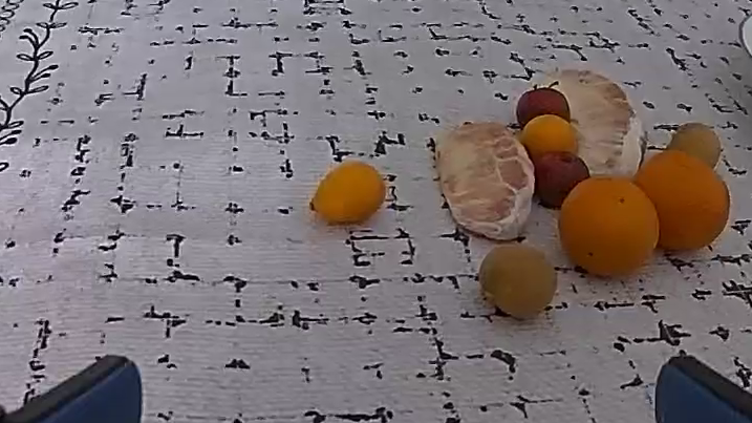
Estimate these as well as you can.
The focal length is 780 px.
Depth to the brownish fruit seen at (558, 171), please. The distance between the lens and the brownish fruit seen at (558, 171) is 32.6 cm.
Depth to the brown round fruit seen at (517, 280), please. The distance between the lens and the brown round fruit seen at (517, 280) is 26.9 cm.
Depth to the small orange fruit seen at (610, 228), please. The distance between the lens and the small orange fruit seen at (610, 228) is 28.6 cm.
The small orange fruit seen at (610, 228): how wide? The estimated width of the small orange fruit seen at (610, 228) is 3.9 cm.
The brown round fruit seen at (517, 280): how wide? To grasp the brown round fruit seen at (517, 280), the gripper must open about 2.8 cm.
